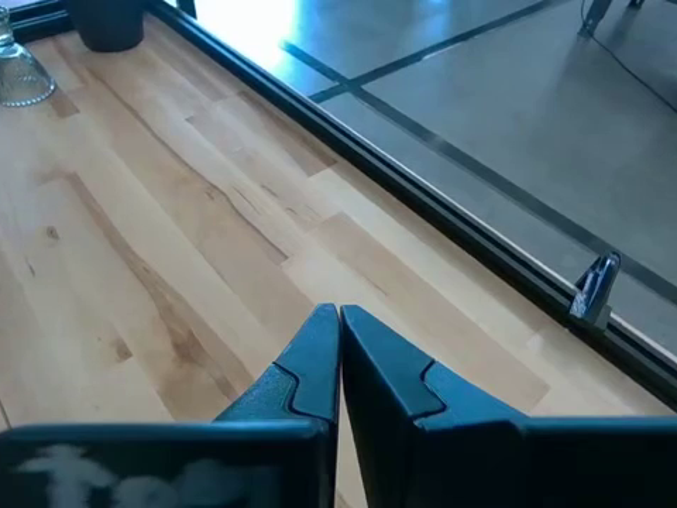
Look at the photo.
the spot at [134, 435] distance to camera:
0.033 m
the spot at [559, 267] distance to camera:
1.531 m
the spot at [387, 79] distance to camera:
2.227 m
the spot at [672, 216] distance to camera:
1.727 m
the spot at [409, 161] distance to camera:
1.837 m
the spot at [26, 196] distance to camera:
0.413 m
